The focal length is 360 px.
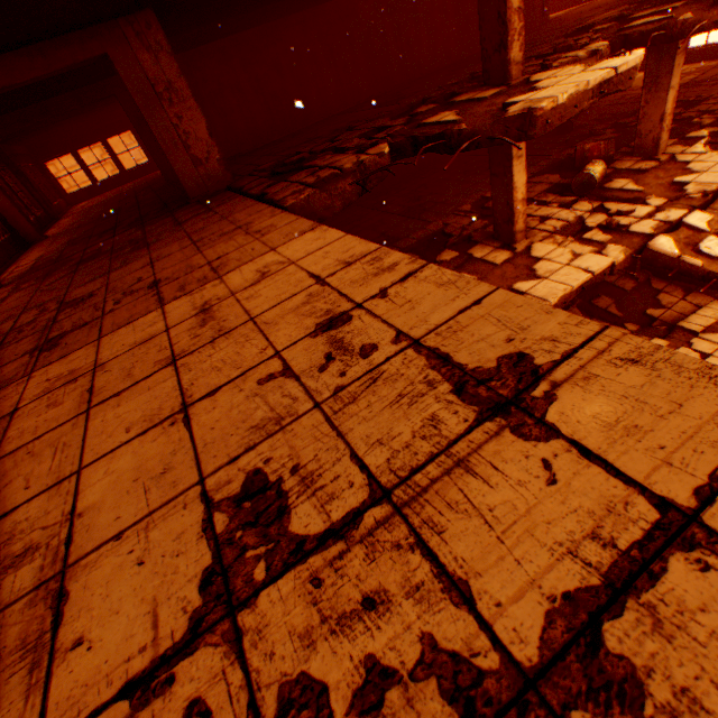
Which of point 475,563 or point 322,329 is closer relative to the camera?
point 475,563

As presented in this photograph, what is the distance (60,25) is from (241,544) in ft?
24.0

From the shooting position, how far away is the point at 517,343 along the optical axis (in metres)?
1.51

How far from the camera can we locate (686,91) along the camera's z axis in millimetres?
12438

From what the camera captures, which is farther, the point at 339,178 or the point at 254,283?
the point at 339,178

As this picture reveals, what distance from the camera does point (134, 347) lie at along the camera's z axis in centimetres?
268

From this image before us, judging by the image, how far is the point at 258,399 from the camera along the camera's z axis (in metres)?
1.75

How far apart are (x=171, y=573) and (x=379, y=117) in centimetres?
898

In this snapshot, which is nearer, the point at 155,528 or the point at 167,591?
the point at 167,591

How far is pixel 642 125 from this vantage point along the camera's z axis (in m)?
9.04

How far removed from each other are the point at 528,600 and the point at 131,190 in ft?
59.7

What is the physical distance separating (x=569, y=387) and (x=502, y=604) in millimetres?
752

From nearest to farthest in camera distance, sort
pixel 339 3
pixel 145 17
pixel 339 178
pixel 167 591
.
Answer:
pixel 167 591, pixel 339 178, pixel 145 17, pixel 339 3

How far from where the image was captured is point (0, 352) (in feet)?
11.7

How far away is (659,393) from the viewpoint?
3.79 feet

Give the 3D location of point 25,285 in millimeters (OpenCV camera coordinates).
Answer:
(-5462, -1203, 5875)

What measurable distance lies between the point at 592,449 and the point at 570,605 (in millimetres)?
447

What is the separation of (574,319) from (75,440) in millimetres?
2588

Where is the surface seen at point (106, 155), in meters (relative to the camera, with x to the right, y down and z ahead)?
(-22.64, -18.22, 32.12)

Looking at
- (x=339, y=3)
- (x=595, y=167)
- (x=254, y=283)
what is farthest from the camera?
(x=339, y=3)

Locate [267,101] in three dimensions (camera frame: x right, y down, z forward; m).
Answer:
(-2.83, -7.97, 11.11)

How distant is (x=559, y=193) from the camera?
9.49 meters

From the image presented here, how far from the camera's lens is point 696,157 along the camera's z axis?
27.9 ft
